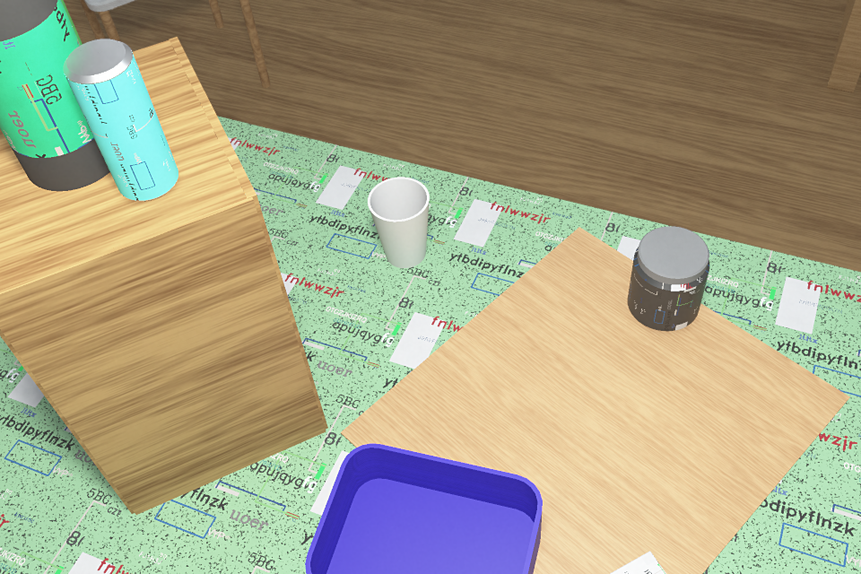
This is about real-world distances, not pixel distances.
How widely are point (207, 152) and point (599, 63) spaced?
2.216m

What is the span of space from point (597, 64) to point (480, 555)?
2.154 metres

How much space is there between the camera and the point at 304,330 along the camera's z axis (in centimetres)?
118.5

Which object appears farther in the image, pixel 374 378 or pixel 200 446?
pixel 374 378

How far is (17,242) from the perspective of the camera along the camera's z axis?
0.772m

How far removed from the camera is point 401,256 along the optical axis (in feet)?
3.982

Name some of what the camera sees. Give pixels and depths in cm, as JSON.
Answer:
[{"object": "jar", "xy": [668, 278], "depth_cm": 106.2}, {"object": "can", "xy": [122, 118], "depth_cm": 71.9}]

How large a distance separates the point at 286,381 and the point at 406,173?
469 millimetres

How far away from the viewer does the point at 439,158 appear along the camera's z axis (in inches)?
103.46

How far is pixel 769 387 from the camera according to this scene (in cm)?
108.1

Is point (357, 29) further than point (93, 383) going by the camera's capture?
Yes

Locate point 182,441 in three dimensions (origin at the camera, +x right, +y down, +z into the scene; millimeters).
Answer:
(-263, 164, 980)

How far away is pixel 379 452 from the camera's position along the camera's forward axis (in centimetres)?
99.0

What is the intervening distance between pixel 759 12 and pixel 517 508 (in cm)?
243.9

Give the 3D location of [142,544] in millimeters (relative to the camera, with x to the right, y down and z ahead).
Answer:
(-317, 283, 1015)

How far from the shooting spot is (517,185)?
2.539 m

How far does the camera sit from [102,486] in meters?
1.064

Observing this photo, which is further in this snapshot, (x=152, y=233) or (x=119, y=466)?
(x=119, y=466)
